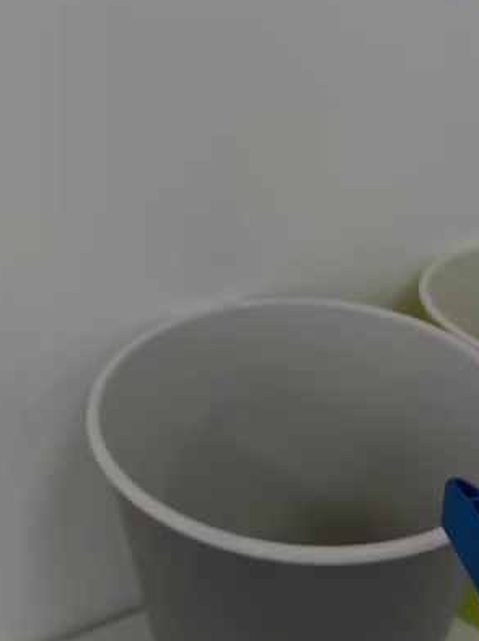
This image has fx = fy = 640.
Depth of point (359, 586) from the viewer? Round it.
24 cm
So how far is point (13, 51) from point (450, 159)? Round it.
29 cm
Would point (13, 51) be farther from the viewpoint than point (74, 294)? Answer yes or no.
No
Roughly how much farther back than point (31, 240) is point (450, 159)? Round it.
11 cm
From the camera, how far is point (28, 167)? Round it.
32 cm
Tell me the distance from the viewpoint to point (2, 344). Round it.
34 cm
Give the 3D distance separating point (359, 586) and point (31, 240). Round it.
23 cm
